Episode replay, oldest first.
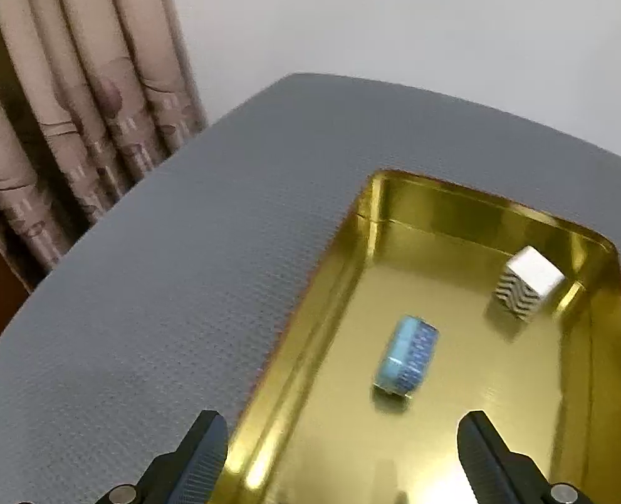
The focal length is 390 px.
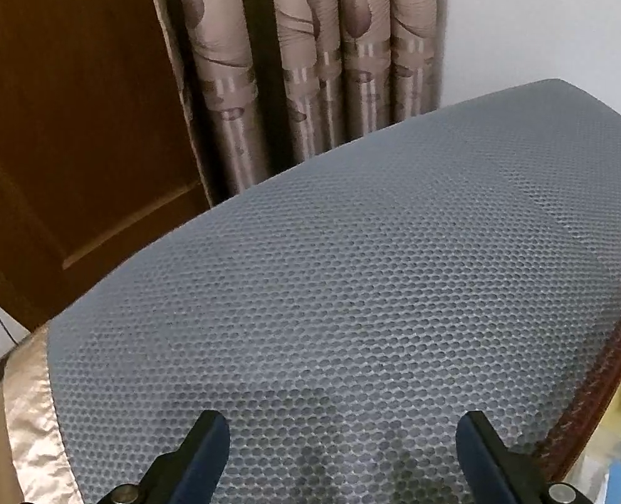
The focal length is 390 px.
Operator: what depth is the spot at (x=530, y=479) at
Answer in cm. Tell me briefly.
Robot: Depth: 6.6 centimeters.
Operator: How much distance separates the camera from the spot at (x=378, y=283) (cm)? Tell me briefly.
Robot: Estimated at 22.9 centimeters.
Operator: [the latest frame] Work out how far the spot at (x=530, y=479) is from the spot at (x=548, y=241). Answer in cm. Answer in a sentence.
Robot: The distance is about 21.5 centimeters.
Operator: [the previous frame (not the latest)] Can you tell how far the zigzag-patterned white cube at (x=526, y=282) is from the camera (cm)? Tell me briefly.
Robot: About 21.8 centimeters from the camera.
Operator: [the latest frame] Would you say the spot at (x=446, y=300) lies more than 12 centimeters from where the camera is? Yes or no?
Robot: yes
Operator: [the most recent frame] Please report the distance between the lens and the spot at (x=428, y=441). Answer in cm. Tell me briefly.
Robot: 16.6 centimeters, roughly.
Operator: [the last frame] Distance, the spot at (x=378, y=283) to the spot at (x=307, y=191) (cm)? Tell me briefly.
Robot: Roughly 9.5 centimeters in a straight line.
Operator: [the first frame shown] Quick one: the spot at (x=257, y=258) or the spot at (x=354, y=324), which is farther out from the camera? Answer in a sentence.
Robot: It's the spot at (x=257, y=258).
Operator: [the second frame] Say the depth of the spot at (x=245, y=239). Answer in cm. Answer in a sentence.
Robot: The camera is 26.1 centimeters from the spot at (x=245, y=239).
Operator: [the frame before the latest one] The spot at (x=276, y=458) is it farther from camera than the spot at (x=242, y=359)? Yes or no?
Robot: no
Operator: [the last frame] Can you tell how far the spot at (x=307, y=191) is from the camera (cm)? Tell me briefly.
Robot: About 28.5 centimeters.
